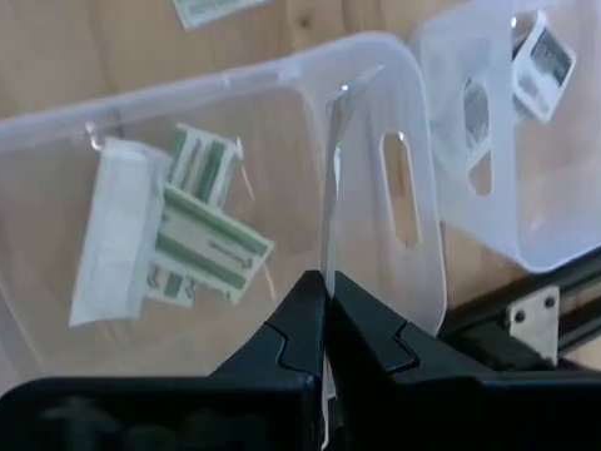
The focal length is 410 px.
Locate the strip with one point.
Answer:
(329, 268)

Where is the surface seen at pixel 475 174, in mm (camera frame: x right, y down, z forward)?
(97, -28, 228)

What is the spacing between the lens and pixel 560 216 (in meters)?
0.318

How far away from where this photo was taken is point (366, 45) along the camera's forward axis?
0.149 meters

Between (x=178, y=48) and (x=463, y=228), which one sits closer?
(x=178, y=48)

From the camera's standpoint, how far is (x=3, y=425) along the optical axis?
0.033 metres

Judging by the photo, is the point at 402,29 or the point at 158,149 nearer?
the point at 158,149

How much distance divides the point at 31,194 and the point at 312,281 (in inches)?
6.01

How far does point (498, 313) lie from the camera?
0.278 metres

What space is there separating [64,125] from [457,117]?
0.215m

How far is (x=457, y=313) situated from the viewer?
0.294 m

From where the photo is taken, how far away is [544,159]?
0.299 m

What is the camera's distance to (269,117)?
8.44 inches

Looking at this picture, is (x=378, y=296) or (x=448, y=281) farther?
(x=448, y=281)

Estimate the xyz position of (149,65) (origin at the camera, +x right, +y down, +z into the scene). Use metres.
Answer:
(-0.070, -0.074, 0.187)

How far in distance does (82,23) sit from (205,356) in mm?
177

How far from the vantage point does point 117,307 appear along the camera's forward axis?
0.659 feet

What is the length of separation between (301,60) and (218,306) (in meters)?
0.139
